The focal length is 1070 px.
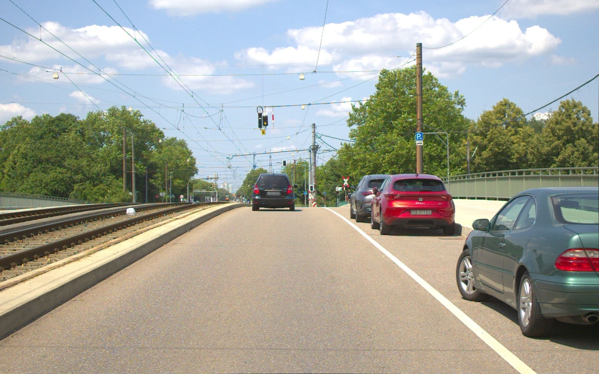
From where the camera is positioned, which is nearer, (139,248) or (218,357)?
(218,357)

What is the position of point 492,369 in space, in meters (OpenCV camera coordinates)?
(1.51, 1.43, 8.27)

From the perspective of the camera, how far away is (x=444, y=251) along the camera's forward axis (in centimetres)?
2022

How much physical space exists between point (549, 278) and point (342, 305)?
3.34 metres

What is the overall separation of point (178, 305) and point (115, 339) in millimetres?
2347

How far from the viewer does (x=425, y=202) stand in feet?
81.2

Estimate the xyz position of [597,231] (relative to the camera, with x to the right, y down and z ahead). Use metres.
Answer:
(2.57, 0.41, 9.15)

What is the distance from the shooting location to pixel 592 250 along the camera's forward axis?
8.84 metres

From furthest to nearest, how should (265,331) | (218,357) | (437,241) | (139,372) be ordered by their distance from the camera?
(437,241) → (265,331) → (218,357) → (139,372)

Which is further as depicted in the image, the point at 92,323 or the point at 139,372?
the point at 92,323

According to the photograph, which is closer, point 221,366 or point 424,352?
point 221,366

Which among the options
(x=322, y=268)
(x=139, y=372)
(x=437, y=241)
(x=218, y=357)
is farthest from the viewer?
(x=437, y=241)

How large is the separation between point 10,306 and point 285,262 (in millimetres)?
7848

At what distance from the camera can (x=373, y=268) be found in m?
16.6

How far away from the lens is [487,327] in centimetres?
1047

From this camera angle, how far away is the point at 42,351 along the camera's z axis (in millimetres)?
8909

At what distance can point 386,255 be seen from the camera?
19148mm

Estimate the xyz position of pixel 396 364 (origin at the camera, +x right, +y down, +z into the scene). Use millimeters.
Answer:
(784, 1424, 8438)

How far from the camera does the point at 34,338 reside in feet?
31.1

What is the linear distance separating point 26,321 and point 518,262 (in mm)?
4707

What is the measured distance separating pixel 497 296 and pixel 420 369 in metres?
3.69

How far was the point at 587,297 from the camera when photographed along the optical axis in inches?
345

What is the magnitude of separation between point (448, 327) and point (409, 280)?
4325 millimetres
